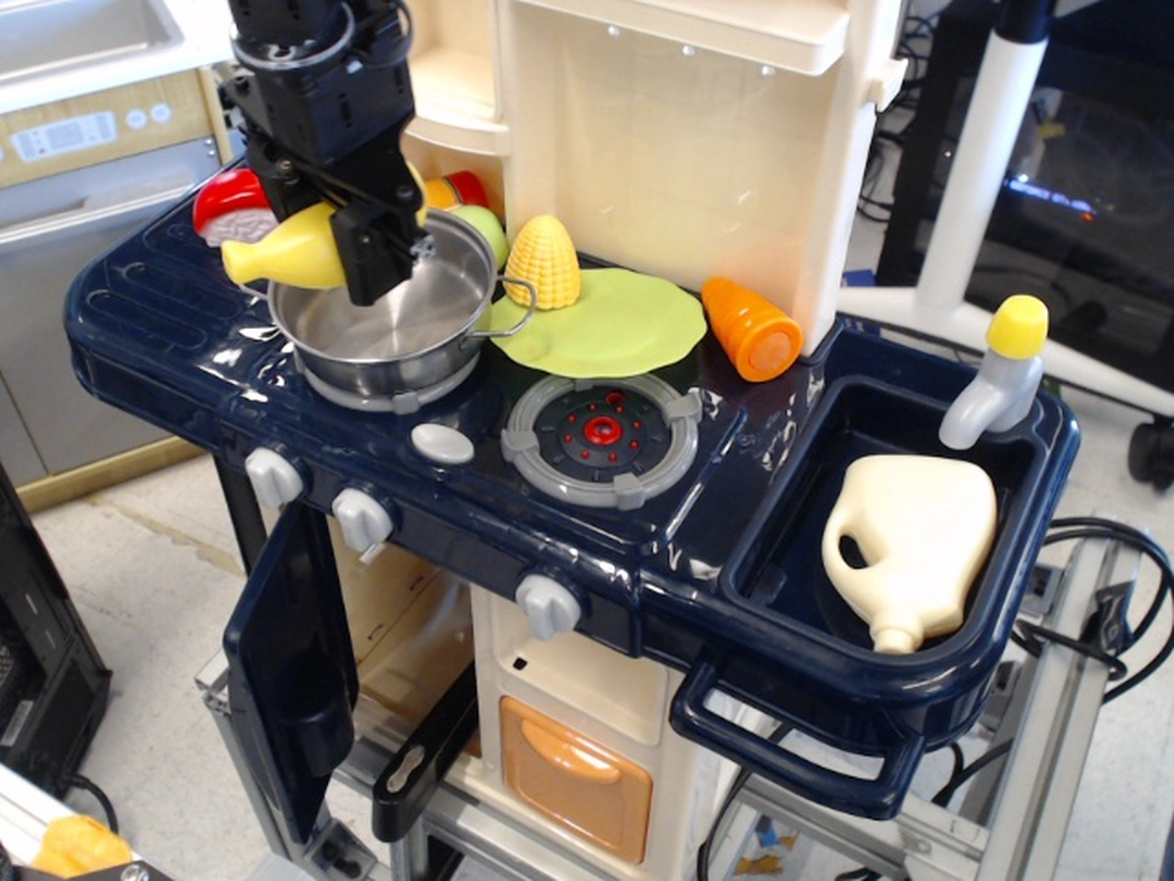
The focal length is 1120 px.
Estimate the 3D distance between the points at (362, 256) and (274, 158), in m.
0.054
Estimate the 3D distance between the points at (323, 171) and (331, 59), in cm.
4.6
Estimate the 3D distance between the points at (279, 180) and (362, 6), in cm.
7.9
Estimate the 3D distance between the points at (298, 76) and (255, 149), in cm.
7.3
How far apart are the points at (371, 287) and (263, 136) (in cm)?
7.3
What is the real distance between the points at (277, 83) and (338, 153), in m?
0.032
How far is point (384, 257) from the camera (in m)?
0.434
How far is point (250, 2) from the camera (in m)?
0.348
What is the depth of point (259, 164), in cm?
42.3
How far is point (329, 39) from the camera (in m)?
0.362
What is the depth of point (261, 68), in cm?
35.8
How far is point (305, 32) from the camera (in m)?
0.355
